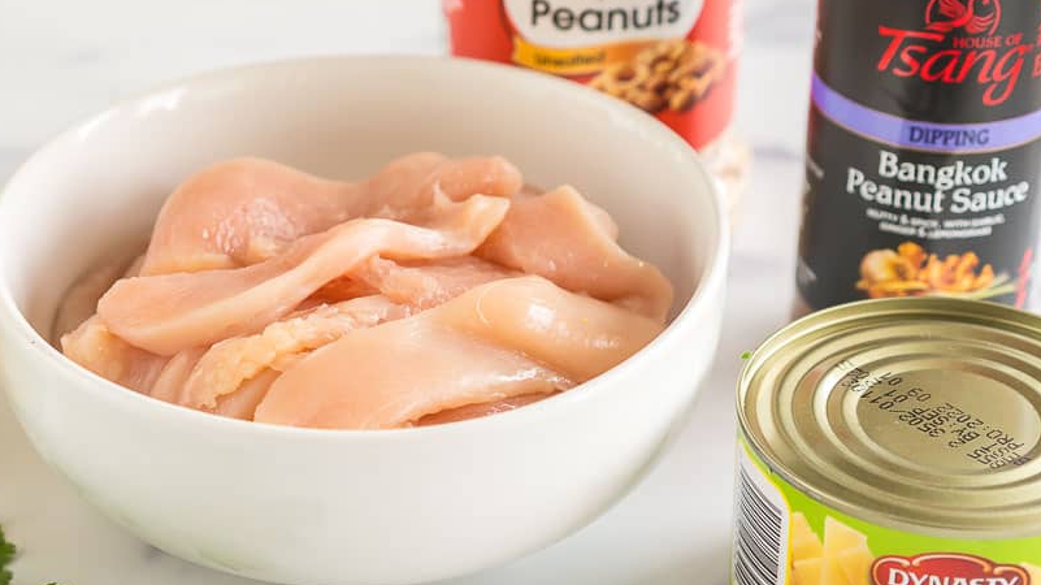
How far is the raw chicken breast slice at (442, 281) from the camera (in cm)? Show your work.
Edges: (348, 277), (517, 275)
Physical span ≈ 3.9 cm
Span in pixels = √((517 - 348)² + (277 - 275)²) = 169 px
Focal length ≈ 3050 px
Depth = focal length × physical span / span in pixels = 3050 × 3.9 / 169 = 70.4 cm
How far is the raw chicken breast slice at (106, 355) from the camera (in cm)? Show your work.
Edges: (70, 330), (154, 383)
Physical span ≈ 2.3 cm
Span in pixels = √((154 - 70)² + (383 - 330)²) = 99 px
Depth = focal length × physical span / span in pixels = 3050 × 2.3 / 99 = 70.9 cm
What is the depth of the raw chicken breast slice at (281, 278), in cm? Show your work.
Edges: (96, 319), (506, 213)
Physical span ≈ 9.9 cm
Span in pixels = √((506 - 96)² + (319 - 213)²) = 423 px
Depth = focal length × physical span / span in pixels = 3050 × 9.9 / 423 = 71.4 cm
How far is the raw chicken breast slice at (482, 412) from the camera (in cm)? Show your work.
Edges: (417, 423), (550, 397)
Physical span ≈ 3.0 cm
Span in pixels = √((550 - 417)² + (423 - 397)²) = 136 px
Depth = focal length × physical span / span in pixels = 3050 × 3.0 / 136 = 67.3 cm
